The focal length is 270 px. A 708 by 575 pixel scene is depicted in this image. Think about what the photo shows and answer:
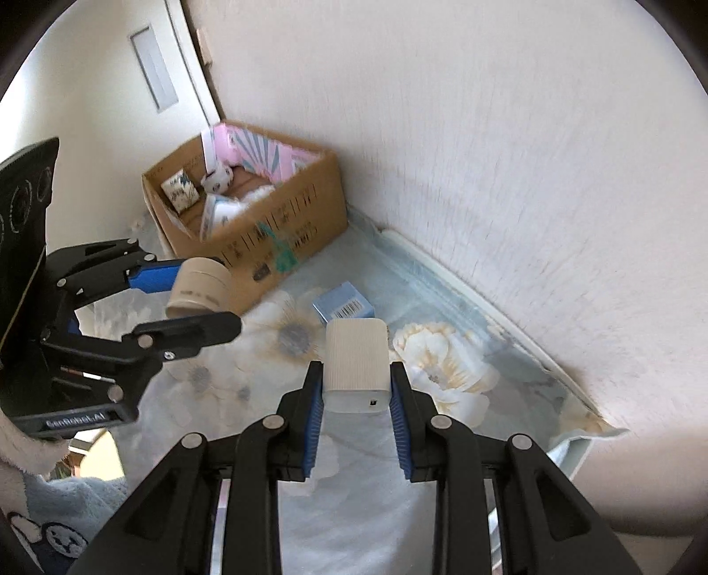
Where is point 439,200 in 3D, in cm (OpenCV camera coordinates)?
(5.9, -6.7, 17.1)

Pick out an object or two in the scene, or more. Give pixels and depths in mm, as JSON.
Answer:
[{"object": "white wall", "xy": [509, 177], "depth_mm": 116}, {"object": "white ribbed box", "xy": [356, 361], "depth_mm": 103}, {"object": "open cardboard box", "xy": [248, 212], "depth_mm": 185}, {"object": "small blue carton", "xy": [343, 305], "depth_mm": 206}]

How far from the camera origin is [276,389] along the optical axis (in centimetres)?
20.6

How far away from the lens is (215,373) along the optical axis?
0.716 ft

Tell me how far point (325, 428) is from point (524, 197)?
0.659 feet

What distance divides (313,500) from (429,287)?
19.9 centimetres

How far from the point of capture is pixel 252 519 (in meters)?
0.040

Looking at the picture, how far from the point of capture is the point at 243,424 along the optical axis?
191 millimetres

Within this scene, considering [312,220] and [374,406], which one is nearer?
[374,406]

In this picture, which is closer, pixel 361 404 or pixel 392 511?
pixel 361 404

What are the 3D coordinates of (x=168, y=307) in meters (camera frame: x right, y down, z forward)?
(-0.093, 0.005, 0.114)

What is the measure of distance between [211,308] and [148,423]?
193 mm

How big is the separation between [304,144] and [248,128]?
136mm

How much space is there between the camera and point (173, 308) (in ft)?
0.376

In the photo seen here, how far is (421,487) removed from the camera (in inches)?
6.04

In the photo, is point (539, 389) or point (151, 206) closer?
point (539, 389)

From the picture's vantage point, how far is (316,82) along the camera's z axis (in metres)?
0.178

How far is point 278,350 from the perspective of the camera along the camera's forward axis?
22.6 cm
